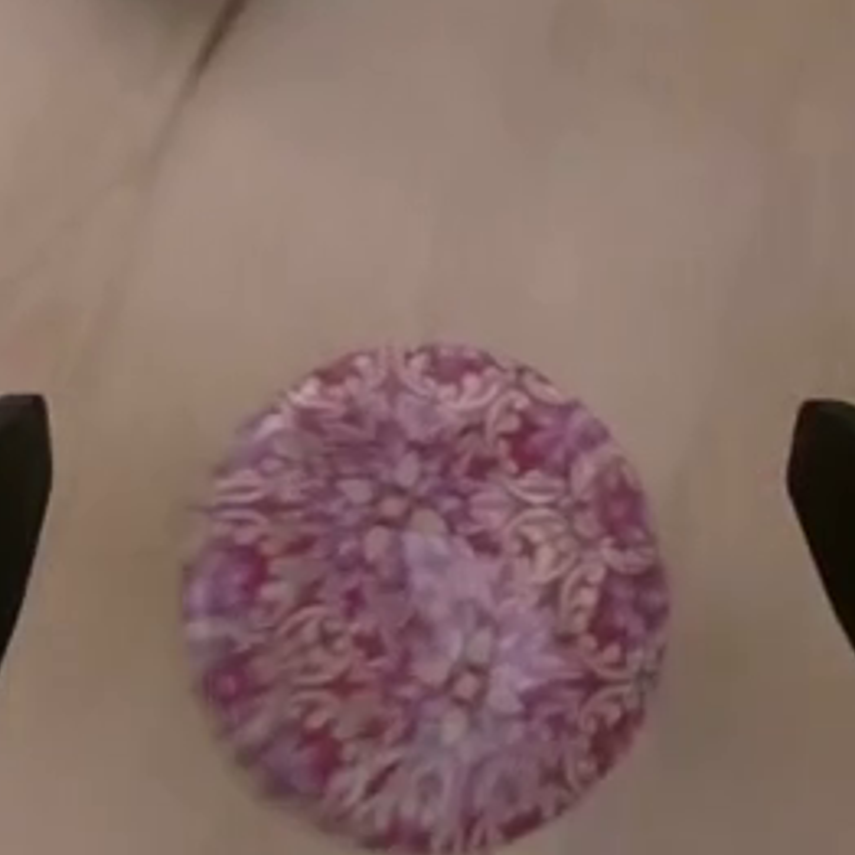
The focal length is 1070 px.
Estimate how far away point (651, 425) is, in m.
0.18
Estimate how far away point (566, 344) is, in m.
0.18
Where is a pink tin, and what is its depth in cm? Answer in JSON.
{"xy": [432, 598], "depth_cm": 13.0}
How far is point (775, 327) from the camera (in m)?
0.18
